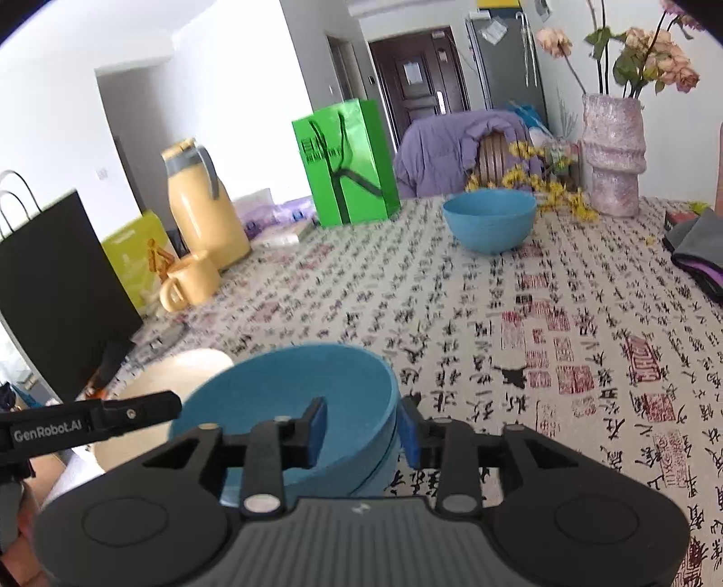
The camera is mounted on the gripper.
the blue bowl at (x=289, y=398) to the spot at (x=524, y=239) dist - 41.0 centimeters
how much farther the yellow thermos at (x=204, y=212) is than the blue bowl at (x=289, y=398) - 43.1 centimeters
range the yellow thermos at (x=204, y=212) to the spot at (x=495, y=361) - 66.7 centimeters
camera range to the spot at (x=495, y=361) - 31.3 centimeters
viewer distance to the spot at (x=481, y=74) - 230.0 centimeters
